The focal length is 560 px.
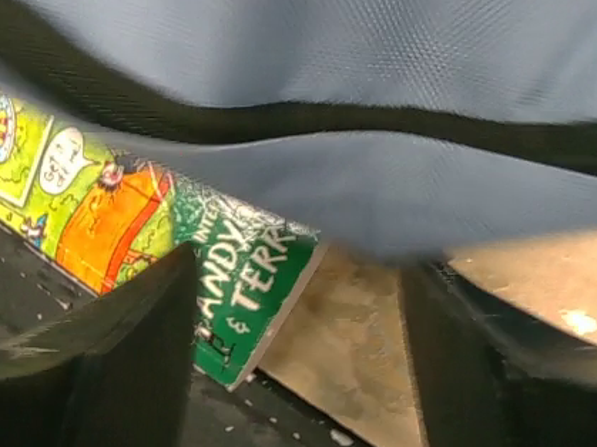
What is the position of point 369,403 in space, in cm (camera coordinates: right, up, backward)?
(2.4, -6.0, -19.1)

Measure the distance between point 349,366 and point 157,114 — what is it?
0.381 ft

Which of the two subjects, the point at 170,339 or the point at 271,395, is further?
the point at 271,395

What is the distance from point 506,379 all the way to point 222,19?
3.11 inches

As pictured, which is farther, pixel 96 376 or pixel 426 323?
pixel 426 323

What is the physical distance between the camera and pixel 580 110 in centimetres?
11.1

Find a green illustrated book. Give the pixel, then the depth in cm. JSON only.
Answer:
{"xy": [53, 180], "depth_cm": 19.1}

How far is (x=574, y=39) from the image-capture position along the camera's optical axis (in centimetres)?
10.8

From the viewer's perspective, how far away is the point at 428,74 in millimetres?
112

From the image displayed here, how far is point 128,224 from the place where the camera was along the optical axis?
185mm

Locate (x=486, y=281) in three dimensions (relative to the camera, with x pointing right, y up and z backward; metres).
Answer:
(0.060, -0.018, -0.179)

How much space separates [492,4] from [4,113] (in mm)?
166

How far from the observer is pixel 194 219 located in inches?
7.04

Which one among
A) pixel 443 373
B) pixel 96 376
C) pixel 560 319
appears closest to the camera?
pixel 96 376

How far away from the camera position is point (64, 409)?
0.066m

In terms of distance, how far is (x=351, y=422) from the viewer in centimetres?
19.3

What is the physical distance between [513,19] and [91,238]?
14.6cm

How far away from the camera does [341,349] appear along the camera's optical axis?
0.632 ft
